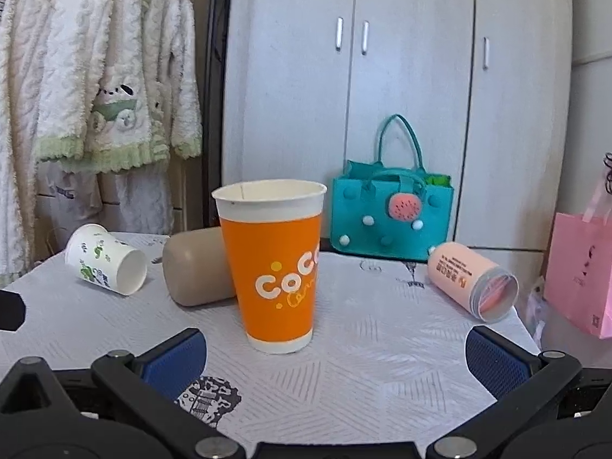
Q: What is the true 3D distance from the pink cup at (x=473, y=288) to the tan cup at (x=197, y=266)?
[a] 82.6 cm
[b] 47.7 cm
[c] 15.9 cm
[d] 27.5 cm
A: d
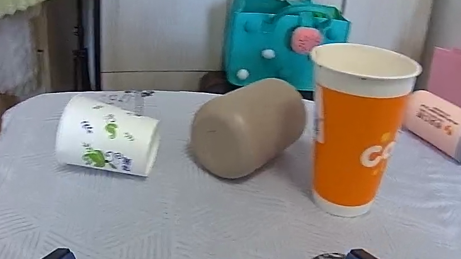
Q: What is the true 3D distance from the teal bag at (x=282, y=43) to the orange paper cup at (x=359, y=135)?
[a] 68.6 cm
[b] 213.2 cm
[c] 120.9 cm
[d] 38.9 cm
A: a
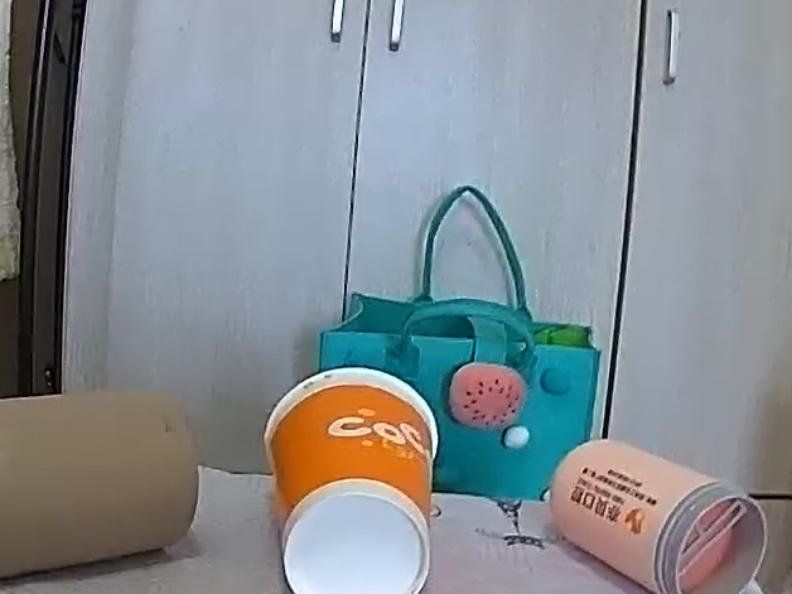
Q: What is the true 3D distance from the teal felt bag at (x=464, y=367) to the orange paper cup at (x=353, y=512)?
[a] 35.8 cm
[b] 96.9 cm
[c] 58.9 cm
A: c
